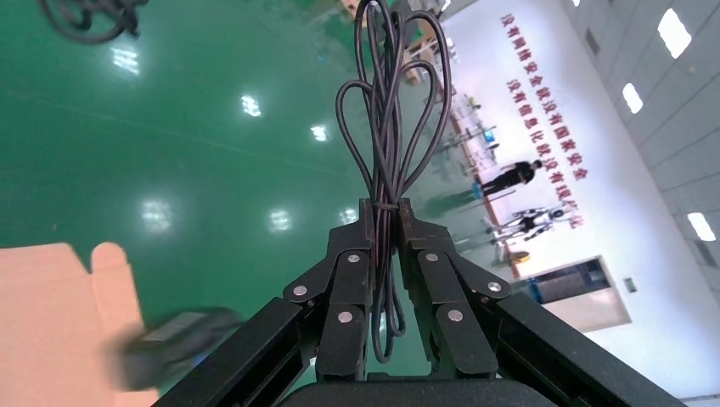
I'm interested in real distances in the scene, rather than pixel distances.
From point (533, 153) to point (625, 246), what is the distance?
8.310ft

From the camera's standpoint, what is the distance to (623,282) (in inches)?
282.61

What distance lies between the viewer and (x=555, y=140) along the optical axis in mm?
7677

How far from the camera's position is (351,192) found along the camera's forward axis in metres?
1.34

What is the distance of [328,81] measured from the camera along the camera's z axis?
155.3 cm

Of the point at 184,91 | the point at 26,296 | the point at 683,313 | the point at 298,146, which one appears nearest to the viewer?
the point at 26,296

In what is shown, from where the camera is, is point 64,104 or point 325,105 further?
point 325,105

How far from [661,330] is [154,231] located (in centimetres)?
902.5

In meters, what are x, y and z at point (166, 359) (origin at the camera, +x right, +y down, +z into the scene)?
(-0.290, 0.225, 0.544)

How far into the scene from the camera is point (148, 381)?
513mm

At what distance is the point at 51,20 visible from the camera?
0.59 metres

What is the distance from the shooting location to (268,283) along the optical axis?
79.7 cm

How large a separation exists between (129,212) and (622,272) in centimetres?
868.3

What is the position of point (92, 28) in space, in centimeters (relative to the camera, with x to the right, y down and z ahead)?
(-48.2, -32.1, 65.5)

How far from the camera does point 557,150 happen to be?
7.65 meters

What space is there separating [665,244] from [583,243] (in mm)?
1409

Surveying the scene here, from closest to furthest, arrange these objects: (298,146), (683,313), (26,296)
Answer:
(26,296) → (298,146) → (683,313)

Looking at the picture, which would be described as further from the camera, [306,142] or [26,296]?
[306,142]

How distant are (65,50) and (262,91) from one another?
0.53m

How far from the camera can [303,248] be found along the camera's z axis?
0.95 meters

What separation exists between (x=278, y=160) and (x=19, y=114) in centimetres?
56.2

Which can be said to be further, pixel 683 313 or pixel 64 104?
pixel 683 313

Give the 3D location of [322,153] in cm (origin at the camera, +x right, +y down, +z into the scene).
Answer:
(-13.6, -18.6, 125.8)
